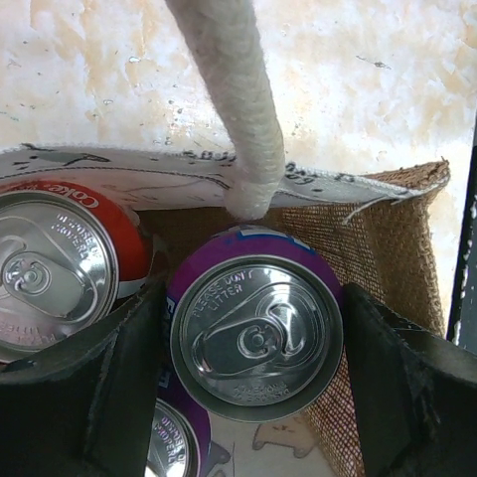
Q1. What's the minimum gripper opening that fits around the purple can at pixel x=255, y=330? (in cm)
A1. 5.2 centimeters

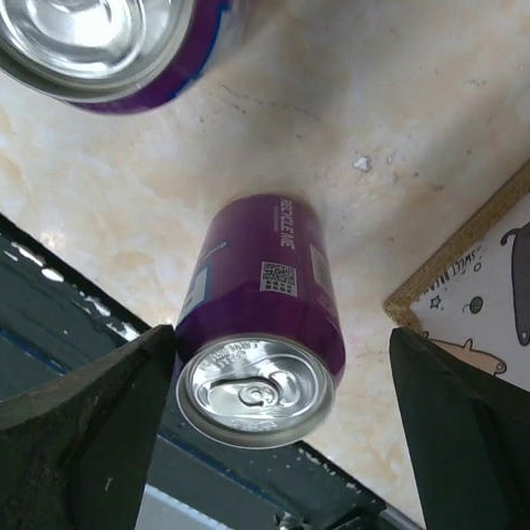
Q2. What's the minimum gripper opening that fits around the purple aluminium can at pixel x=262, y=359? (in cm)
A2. 5.5 centimeters

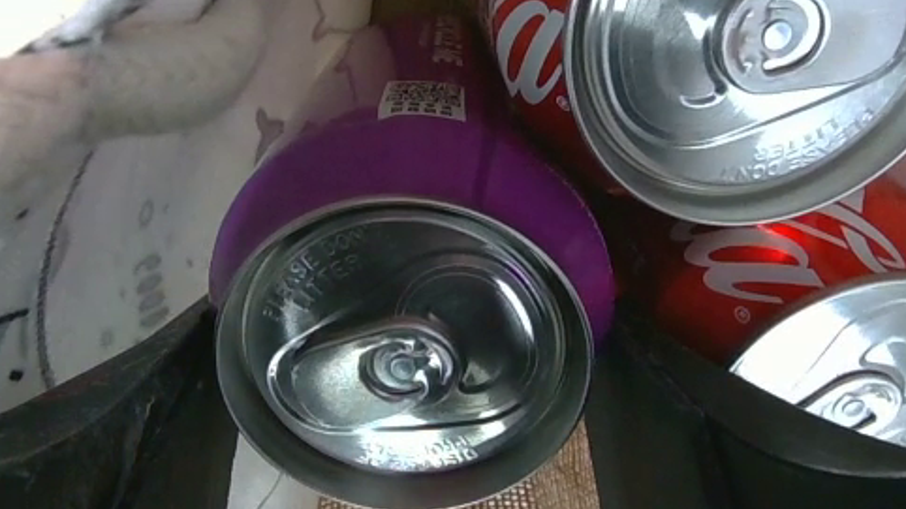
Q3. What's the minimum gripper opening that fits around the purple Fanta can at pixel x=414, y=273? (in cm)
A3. 5.6 centimeters

